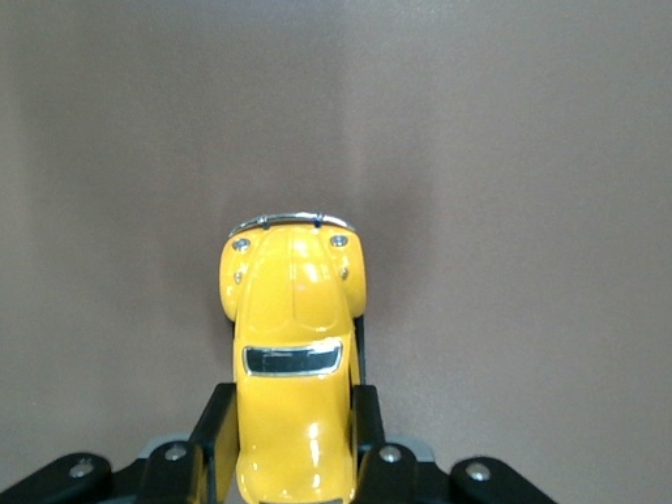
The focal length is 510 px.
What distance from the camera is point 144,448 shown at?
0.183 m

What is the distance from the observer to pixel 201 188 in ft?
0.559

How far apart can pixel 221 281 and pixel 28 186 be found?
0.248ft

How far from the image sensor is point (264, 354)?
15.0 centimetres

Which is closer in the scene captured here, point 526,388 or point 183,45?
point 183,45

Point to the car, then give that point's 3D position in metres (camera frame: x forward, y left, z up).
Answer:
[294, 372], at (0.149, 0.012, -0.035)

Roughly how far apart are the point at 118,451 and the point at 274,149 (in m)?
0.123

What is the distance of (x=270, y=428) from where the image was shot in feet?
0.493

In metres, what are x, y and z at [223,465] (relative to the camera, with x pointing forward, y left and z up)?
(0.138, 0.030, -0.058)

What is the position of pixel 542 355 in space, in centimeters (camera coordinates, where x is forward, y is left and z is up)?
(18.3, -7.4, -3.7)

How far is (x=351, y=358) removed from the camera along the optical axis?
155 mm

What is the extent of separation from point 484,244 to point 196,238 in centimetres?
10.0

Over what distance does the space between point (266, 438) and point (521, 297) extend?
3.88 inches

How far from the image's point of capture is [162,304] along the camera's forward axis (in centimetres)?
17.7

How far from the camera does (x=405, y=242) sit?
0.175 m

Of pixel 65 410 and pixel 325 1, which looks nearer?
pixel 325 1

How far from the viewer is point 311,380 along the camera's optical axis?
14.9 centimetres
